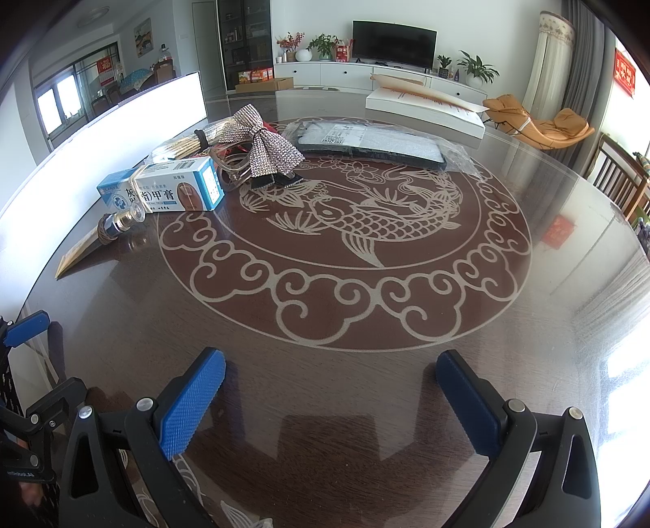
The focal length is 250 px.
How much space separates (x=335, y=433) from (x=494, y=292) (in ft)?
0.425

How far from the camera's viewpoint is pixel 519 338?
12.0cm

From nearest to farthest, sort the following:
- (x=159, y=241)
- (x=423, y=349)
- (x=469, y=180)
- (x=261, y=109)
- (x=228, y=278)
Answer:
(x=423, y=349)
(x=228, y=278)
(x=159, y=241)
(x=469, y=180)
(x=261, y=109)

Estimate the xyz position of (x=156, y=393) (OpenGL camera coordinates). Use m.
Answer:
(-0.093, -0.061, -0.101)

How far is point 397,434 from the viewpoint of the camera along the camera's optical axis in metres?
0.095

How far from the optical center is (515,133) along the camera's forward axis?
48.26 inches

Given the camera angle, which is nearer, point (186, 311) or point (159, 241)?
point (186, 311)

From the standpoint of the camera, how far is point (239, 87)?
2211mm

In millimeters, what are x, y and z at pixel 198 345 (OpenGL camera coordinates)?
(-71, -36, -119)

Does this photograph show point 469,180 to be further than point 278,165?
Yes

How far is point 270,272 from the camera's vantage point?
148 millimetres

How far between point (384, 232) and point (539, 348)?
5.30 inches

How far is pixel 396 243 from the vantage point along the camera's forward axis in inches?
6.38

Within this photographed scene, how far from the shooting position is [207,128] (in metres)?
0.227

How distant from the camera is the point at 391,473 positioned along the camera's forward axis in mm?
84

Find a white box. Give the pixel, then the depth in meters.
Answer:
(427, 107), 0.317 meters

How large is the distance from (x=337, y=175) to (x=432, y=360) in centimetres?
17.1

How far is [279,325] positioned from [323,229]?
0.075 meters
